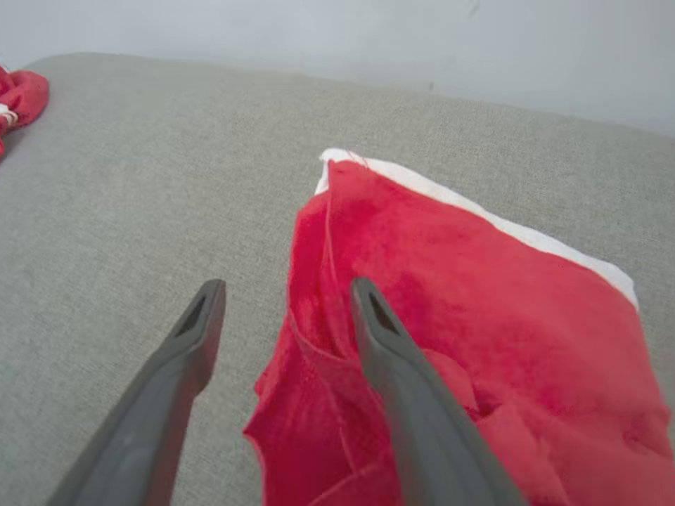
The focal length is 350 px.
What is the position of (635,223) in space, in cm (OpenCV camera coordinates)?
(16.0, -1.5, 19.7)

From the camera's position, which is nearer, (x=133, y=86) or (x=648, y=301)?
(x=648, y=301)

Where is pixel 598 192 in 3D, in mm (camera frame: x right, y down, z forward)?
(150, -35, 212)

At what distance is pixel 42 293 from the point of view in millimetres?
197

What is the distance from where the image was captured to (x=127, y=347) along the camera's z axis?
174 mm

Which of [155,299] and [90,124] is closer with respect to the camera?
[155,299]

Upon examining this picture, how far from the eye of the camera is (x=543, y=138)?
0.24 m

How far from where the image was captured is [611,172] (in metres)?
0.22

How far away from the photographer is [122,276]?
0.647 feet

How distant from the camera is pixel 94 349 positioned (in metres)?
0.17

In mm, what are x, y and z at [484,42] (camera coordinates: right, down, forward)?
(156, -225, 395)

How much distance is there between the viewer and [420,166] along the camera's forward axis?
0.758 feet

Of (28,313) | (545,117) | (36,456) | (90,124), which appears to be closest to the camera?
(36,456)

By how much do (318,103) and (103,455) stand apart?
0.905 ft

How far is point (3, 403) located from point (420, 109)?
1.098 ft

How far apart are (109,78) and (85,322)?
11.24 inches

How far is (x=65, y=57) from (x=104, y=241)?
373 mm

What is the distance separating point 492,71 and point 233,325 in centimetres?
41.0

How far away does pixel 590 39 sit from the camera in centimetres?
35.9

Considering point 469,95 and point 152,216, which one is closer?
point 152,216

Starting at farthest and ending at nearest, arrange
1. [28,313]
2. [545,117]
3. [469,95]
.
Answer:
[469,95]
[545,117]
[28,313]

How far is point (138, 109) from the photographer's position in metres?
0.29

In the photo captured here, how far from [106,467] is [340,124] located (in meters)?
0.25
